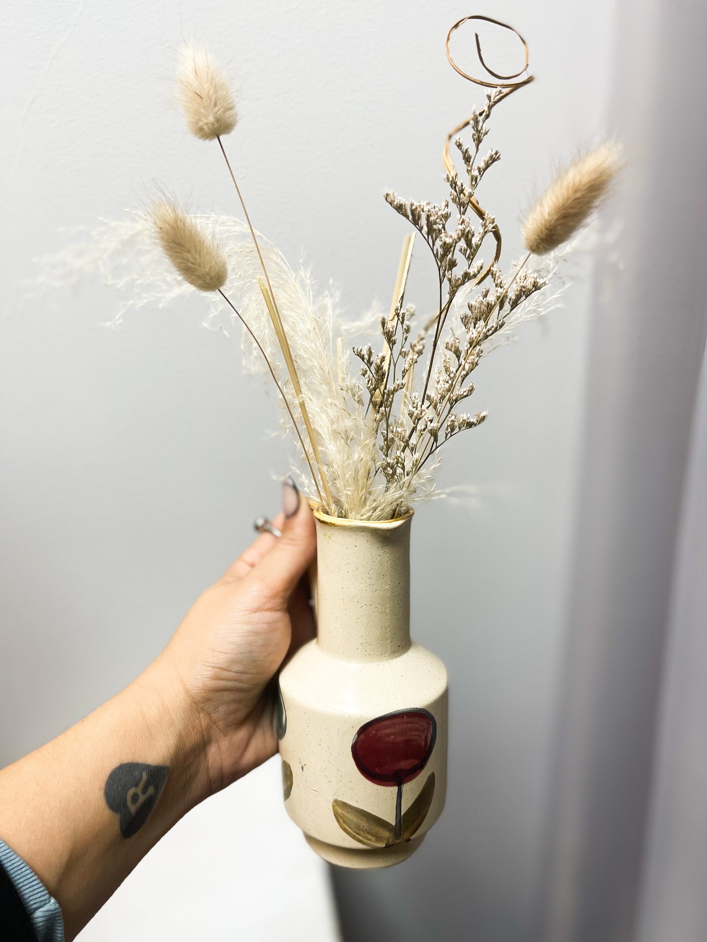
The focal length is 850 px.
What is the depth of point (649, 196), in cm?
45.7
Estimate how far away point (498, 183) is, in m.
0.49
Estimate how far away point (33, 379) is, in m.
0.51
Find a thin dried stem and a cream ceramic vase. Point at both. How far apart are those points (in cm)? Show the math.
Thin dried stem: pixel (284, 341), depth ≈ 36.5 cm
Cream ceramic vase: pixel (363, 705), depth ≈ 36.0 cm
Offset across the image ≈ 15.9 cm
Depth offset = 36.5 − 36.0 = 0.5 cm
Straight-line distance = √(offset across the image² + depth offset²) = √(15.9² + 0.5²) = 15.9 cm
